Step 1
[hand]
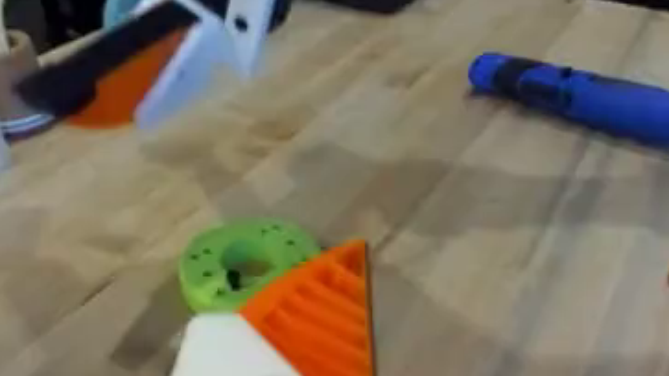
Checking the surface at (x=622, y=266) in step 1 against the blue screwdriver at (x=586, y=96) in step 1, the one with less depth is the surface at (x=622, y=266) in step 1.
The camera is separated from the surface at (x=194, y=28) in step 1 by 308 millimeters.
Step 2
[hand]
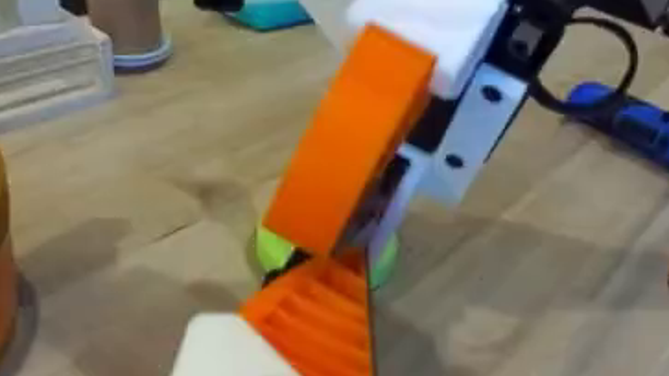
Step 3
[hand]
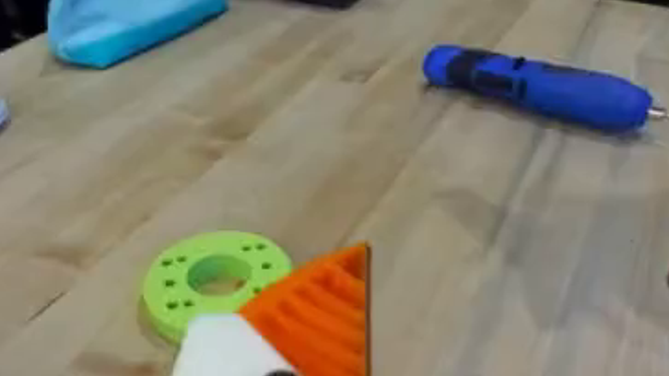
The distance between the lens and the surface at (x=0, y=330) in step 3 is 388 millimeters.
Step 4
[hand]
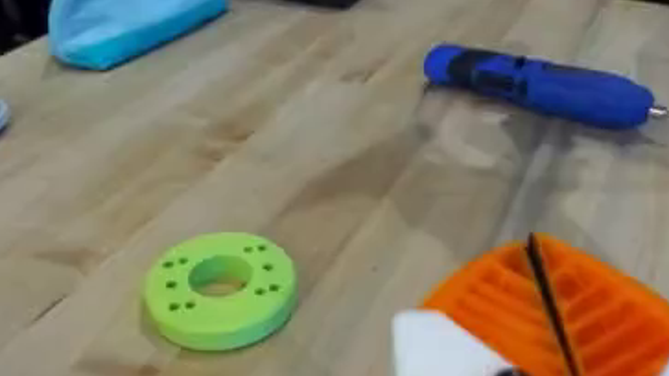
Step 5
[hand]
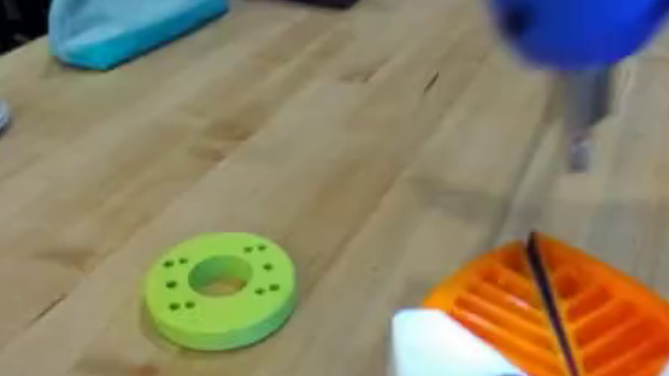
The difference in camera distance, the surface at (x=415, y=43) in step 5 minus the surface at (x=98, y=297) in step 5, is 325 millimeters.
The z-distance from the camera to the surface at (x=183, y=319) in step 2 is 369 millimeters.
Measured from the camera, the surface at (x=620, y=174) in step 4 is 524 millimeters away.
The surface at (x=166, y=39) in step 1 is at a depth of 297 millimeters.
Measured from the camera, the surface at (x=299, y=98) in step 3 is 628 millimeters away.
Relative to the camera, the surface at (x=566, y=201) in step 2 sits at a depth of 521 millimeters.
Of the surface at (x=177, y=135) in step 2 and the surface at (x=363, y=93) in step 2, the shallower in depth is the surface at (x=363, y=93) in step 2.
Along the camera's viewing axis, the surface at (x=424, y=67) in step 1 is 699 millimeters out.
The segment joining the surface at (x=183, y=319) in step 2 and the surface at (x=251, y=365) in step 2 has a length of 270 millimeters.
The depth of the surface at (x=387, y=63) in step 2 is 159 millimeters.
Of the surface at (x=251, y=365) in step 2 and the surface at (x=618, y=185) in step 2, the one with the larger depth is the surface at (x=618, y=185) in step 2.
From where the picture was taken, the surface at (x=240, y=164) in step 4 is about 536 millimeters away.
